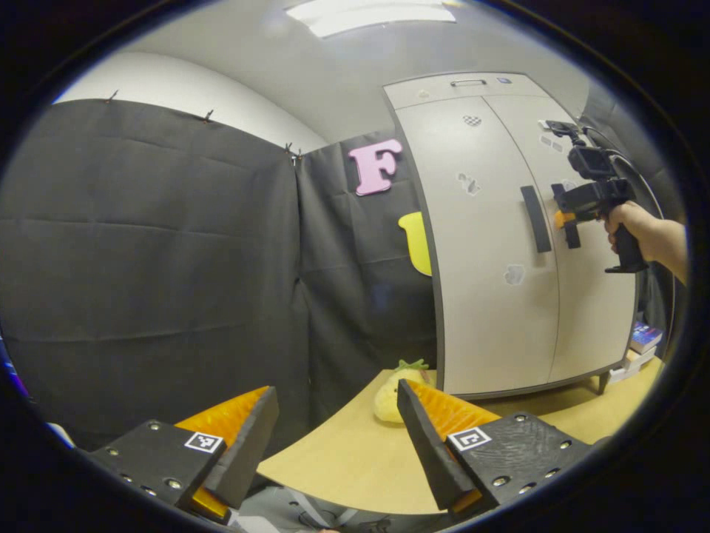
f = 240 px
larger camera distance the yellow plush toy near x=388, y=396 or pixel x=256, y=169: Pixel x=256, y=169
pixel x=291, y=396 depth from viewpoint: 930 mm
more distant: pixel x=498, y=376 or pixel x=283, y=380: Pixel x=283, y=380
nearer the camera, pixel x=348, y=216 or pixel x=261, y=301: Pixel x=261, y=301
range pixel x=498, y=376 to the yellow plush toy near x=388, y=396: 330 mm
